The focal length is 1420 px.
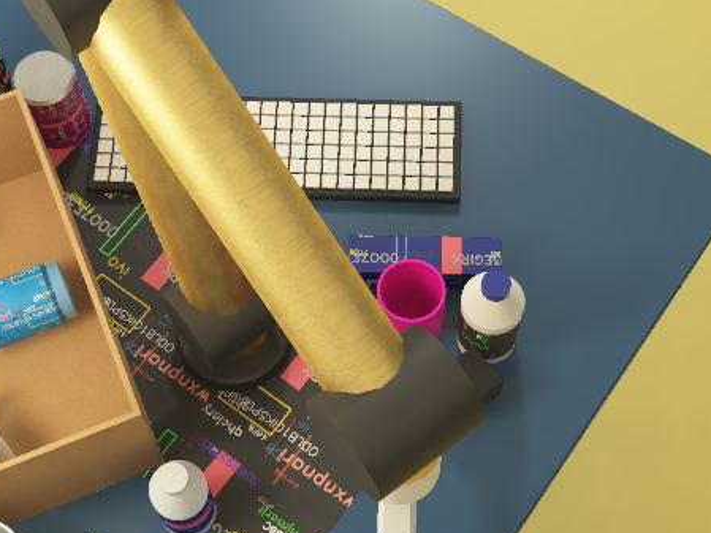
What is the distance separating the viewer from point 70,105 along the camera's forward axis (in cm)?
160.1

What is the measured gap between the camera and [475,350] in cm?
151.1

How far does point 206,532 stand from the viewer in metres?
1.485

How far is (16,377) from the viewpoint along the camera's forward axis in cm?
155.4

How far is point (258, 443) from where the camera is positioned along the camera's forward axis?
152.3cm

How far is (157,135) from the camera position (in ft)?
3.476

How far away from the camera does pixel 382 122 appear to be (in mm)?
1662

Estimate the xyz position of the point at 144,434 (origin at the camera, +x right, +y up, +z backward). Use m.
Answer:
(-0.210, -0.168, -1.411)

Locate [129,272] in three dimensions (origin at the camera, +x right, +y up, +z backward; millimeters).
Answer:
(-258, -7, -1607)

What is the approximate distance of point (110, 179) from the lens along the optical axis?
1.640 m
